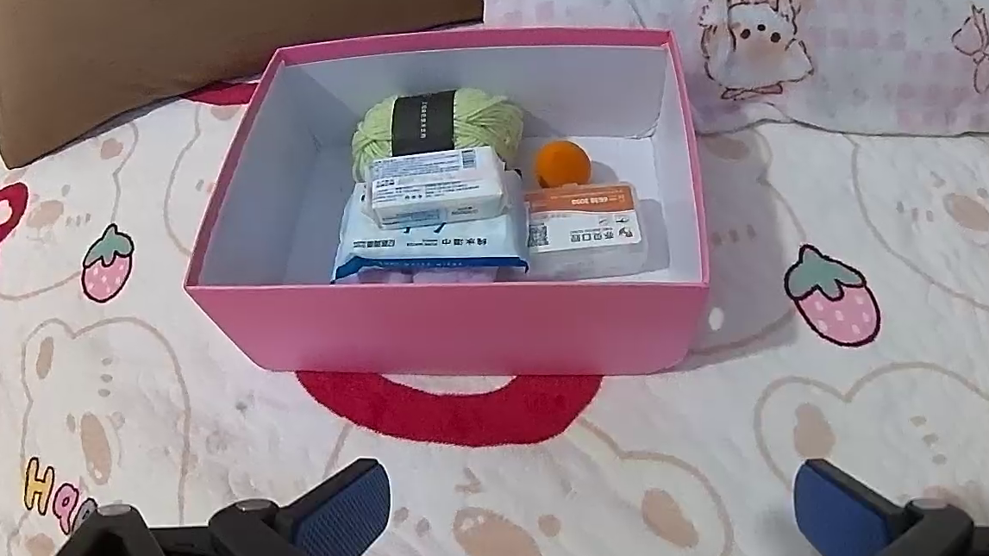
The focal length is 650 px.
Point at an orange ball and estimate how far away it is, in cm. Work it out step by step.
Location: (563, 164)
Endpoints: (534, 164), (590, 164)
Size in the image = 590 - 534 = 56 px
Physical size ≈ 4.0 cm
Distance = focal length × physical size / size in the image = 650 × 4.0 / 56 = 46.4 cm
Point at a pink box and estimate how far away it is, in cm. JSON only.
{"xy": [449, 327], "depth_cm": 34.6}
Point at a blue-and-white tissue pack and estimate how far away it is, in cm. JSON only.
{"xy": [432, 250], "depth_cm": 38.2}
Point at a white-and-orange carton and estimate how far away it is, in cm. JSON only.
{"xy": [587, 224], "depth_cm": 42.0}
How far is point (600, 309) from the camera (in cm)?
33.0
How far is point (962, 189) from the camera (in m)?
0.47
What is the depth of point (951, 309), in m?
0.42
